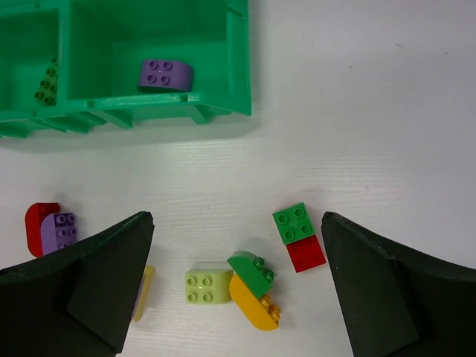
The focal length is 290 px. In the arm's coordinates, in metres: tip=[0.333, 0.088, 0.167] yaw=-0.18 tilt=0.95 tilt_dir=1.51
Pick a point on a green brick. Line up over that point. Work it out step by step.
Green brick: at (294, 226)
Going straight down, the gripper lands at: (264, 210)
Error right in the picture ~ 0.031 m
Error up in the picture ~ -0.015 m
Picture right, in the arm's axes = (cos(yaw), sin(yaw)) = (cos(-0.18), sin(-0.18)) = (0.984, -0.179)
Picture up, in the arm's axes = (-sin(yaw), cos(yaw)) = (0.179, 0.984)
Move = error right * picture right + error up * picture up = 0.031 * (0.984, -0.179) + (-0.015) * (0.179, 0.984) = (0.028, -0.020) m
New position = tip + move = (0.333, 0.088) + (0.028, -0.020) = (0.361, 0.068) m
Length of the move = sqrt(0.028**2 + (-0.020)**2) = 0.034 m
Lined up before the move (within 0.02 m)? 0.034 >= 0.02, so no
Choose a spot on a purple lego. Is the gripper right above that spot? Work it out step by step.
Purple lego: at (162, 76)
Going straight down, the gripper lands at: (264, 210)
Error right in the picture ~ -0.106 m
Error up in the picture ~ 0.144 m
Picture right, in the arm's axes = (cos(yaw), sin(yaw)) = (cos(-0.18), sin(-0.18)) = (0.984, -0.179)
Picture up, in the arm's axes = (-sin(yaw), cos(yaw)) = (0.179, 0.984)
Move = error right * picture right + error up * picture up = -0.106 * (0.984, -0.179) + 0.144 * (0.179, 0.984) = (-0.079, 0.161) m
New position = tip + move = (0.333, 0.088) + (-0.079, 0.161) = (0.254, 0.249) m
Length of the move = sqrt((-0.079)**2 + 0.161**2) = 0.179 m
Lined up (within 0.02 m)? 0.179 >= 0.02, so no
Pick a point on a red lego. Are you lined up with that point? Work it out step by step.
Red lego: at (39, 211)
Going straight down, the gripper lands at: (264, 210)
Error right in the picture ~ -0.254 m
Error up in the picture ~ -0.001 m
Picture right, in the arm's axes = (cos(yaw), sin(yaw)) = (cos(-0.18), sin(-0.18)) = (0.984, -0.179)
Picture up, in the arm's axes = (-sin(yaw), cos(yaw)) = (0.179, 0.984)
Move = error right * picture right + error up * picture up = -0.254 * (0.984, -0.179) + (-0.001) * (0.179, 0.984) = (-0.250, 0.044) m
New position = tip + move = (0.333, 0.088) + (-0.250, 0.044) = (0.083, 0.132) m
Length of the move = sqrt((-0.250)**2 + 0.044**2) = 0.254 m
Lined up (within 0.02 m)? 0.254 >= 0.02, so no
